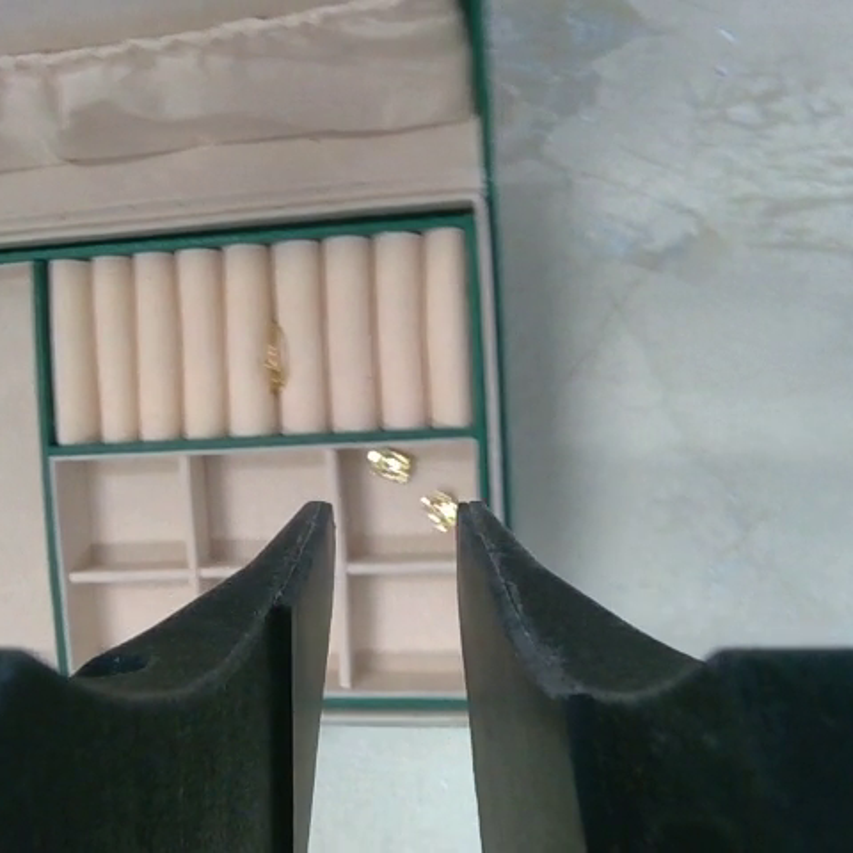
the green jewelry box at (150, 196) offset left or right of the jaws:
80 millimeters to the left.
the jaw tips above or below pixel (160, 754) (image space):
Above.
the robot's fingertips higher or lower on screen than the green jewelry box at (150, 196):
Lower.
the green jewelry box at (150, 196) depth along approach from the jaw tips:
135 millimeters.
